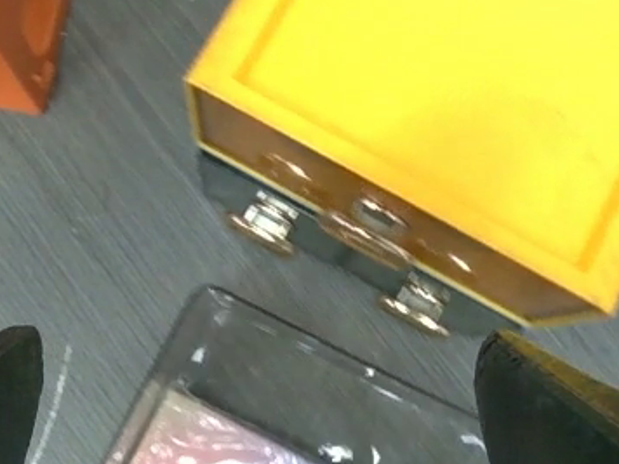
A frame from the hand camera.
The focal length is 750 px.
<question>What is the true 3D distance from the spot at x=346, y=230 to the spot at x=211, y=384, in m?</question>
<answer>about 0.133 metres</answer>
<question>Which is further into the scene, the spot at x=346, y=230 or the spot at x=211, y=384?</question>
<answer>the spot at x=211, y=384</answer>
<question>Estimate the real-world distance between the spot at x=113, y=404 and the spot at x=374, y=30. Give it in m.</question>
<answer>about 0.225 metres</answer>
